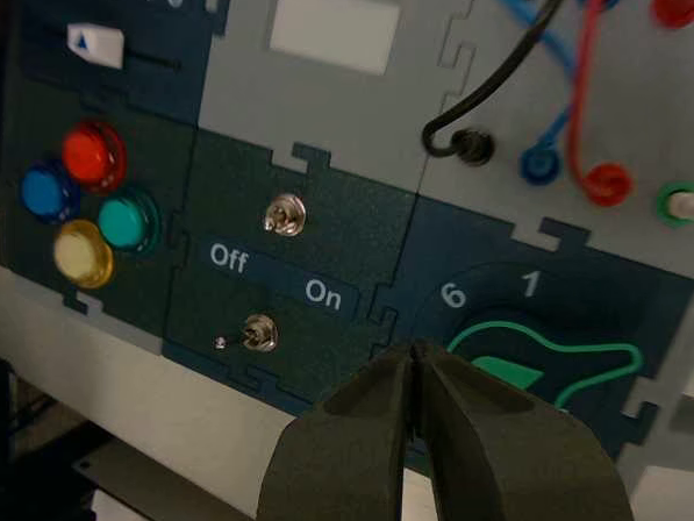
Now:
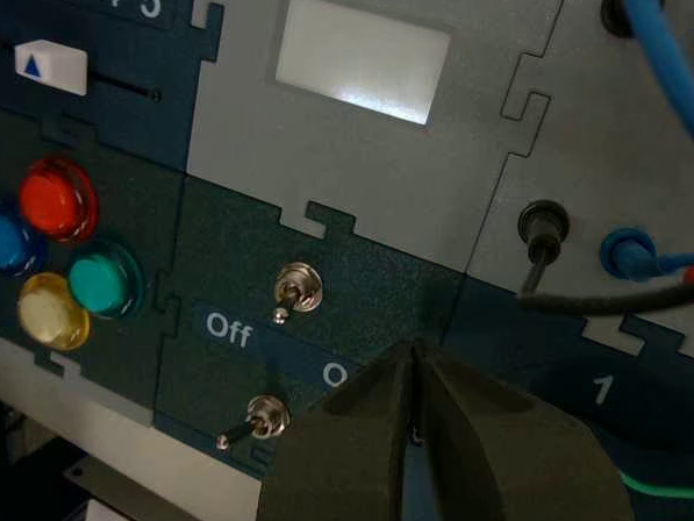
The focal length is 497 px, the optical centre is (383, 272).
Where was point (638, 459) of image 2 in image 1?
[557, 334]
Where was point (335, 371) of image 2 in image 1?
[315, 287]
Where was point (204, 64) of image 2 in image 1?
[214, 39]
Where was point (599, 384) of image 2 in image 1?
[527, 279]
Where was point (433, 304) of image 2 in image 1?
[392, 221]
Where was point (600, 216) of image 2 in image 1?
[517, 138]
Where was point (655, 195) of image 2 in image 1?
[556, 119]
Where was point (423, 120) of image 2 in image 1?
[381, 72]
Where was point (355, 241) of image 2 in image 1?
[331, 173]
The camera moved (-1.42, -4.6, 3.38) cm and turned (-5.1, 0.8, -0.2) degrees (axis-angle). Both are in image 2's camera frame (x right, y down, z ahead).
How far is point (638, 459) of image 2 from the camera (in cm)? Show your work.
Same point in image 1: (557, 334)
Lens distortion: small
With the camera's turn undone = (557, 334) rotated by (5.1, -0.8, 0.2) degrees = (548, 290)
Disparity in y = 290 - 459 = -169 px
Pixels from centre = 290 - 272 = 18 px
Depth = (focal length * move down - pixels from centre * move ahead) / disparity = (497 * (-4.6) - 18 * 3.38) / (-169) = (-2286.2 - 60.84) / (-169) = -2347.04 / (-169) = 13.9 cm
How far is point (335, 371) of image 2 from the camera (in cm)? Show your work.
Same point in image 1: (315, 287)
Lens distortion: small
With the camera's turn undone = (315, 287) rotated by (5.1, -0.8, 0.2) degrees = (308, 242)
Disparity in y = 242 - 371 = -129 px
Pixels from centre = 242 - 272 = -30 px
Depth = (focal length * move down - pixels from centre * move ahead) / disparity = (497 * (-4.6) - (-30) * 3.38) / (-129) = (-2286.2 - (-101.4)) / (-129) = -2184.8 / (-129) = 16.9 cm
